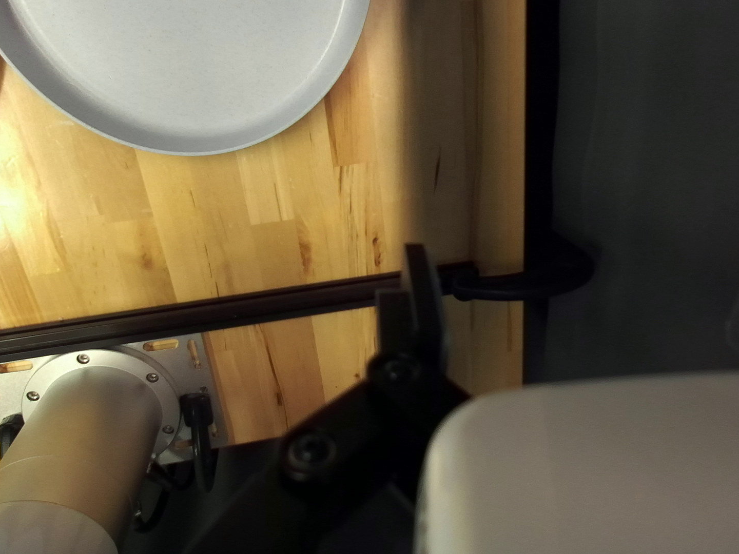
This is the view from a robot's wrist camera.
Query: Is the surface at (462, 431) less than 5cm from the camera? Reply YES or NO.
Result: NO.
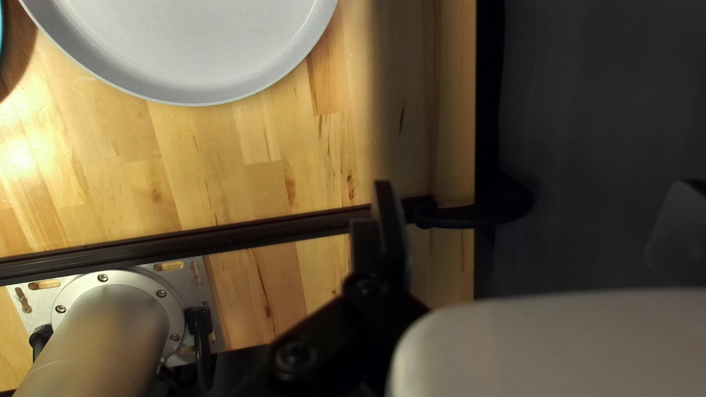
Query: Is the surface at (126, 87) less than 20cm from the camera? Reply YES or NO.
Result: NO.
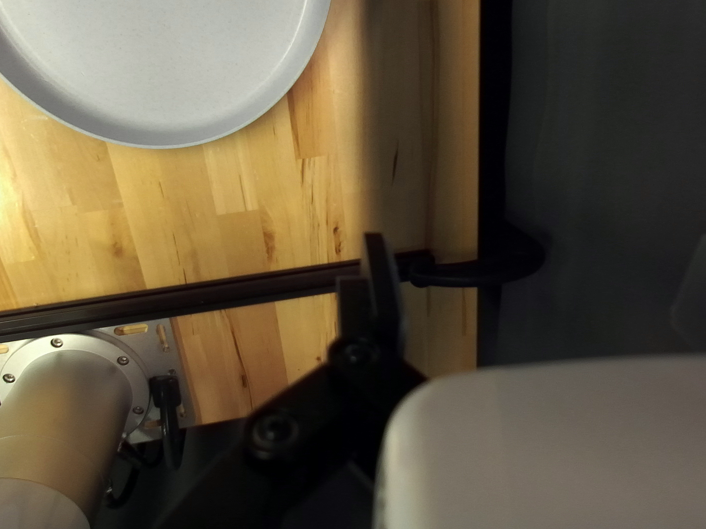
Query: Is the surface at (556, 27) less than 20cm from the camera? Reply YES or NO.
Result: NO.
